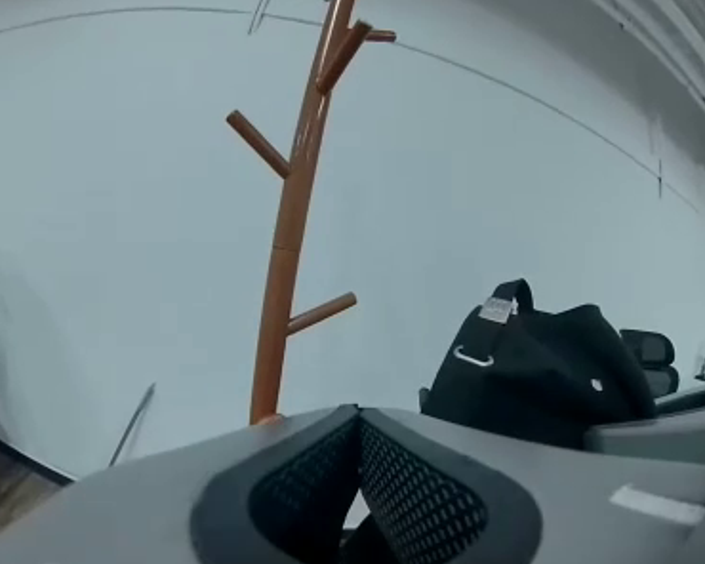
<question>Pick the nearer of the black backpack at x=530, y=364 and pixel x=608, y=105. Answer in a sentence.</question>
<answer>Looking at the black backpack at x=530, y=364 and pixel x=608, y=105, the camera sits closer to the black backpack at x=530, y=364.</answer>
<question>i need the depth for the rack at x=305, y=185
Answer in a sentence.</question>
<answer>Seen from the camera, the rack at x=305, y=185 lies at a depth of 29.5 cm.</answer>
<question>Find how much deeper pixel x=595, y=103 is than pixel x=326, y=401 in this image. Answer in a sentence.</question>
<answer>In this image, pixel x=595, y=103 is behind pixel x=326, y=401 by roughly 15.7 cm.</answer>
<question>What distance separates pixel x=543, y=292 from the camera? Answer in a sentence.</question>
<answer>Pixel x=543, y=292 lies at roughly 110.8 cm from the camera.</answer>
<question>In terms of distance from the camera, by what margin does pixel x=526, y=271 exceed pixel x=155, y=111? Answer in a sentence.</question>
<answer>Pixel x=526, y=271 is more remote from the camera than pixel x=155, y=111 by 26.7 cm.</answer>
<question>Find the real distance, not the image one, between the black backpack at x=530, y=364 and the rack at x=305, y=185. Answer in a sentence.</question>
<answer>Taking depth into account, the black backpack at x=530, y=364 and the rack at x=305, y=185 are 26.2 cm apart.</answer>
